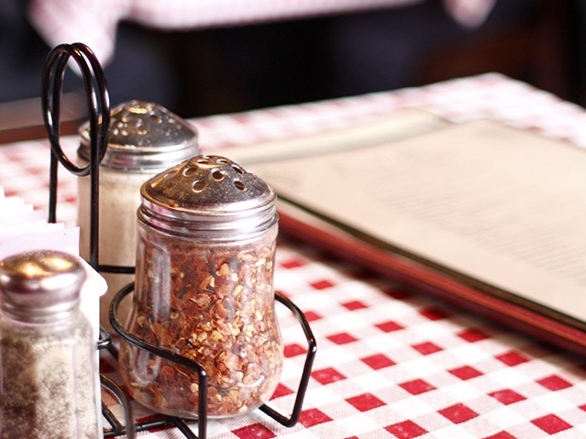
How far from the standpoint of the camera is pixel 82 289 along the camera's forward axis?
58cm

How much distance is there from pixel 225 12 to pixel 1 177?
1387 mm

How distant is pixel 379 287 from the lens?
897 millimetres

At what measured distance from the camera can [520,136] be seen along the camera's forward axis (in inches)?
45.7

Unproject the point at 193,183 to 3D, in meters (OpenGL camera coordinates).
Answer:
(-0.06, 0.02, -0.62)

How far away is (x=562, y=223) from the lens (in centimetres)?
95

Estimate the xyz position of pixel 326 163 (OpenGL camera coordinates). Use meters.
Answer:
(0.04, 0.06, -1.07)

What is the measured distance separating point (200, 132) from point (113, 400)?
579mm

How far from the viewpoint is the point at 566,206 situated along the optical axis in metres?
0.99

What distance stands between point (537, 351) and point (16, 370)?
1.39 ft

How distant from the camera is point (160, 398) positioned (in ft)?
2.17

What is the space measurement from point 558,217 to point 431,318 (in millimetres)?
199

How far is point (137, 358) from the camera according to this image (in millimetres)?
661

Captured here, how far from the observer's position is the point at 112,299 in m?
0.73

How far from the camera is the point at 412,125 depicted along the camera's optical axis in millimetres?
1199

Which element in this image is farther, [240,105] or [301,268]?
[240,105]

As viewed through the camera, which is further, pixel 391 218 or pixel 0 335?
pixel 391 218

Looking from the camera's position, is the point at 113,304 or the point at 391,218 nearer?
the point at 113,304

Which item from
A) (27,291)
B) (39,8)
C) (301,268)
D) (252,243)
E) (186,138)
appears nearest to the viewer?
(27,291)

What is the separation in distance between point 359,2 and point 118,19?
23.2 inches

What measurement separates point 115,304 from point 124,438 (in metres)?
0.10

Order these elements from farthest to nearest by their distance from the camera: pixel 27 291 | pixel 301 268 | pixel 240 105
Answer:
1. pixel 240 105
2. pixel 301 268
3. pixel 27 291

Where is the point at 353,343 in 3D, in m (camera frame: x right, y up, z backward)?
(0.05, -0.10, -0.81)
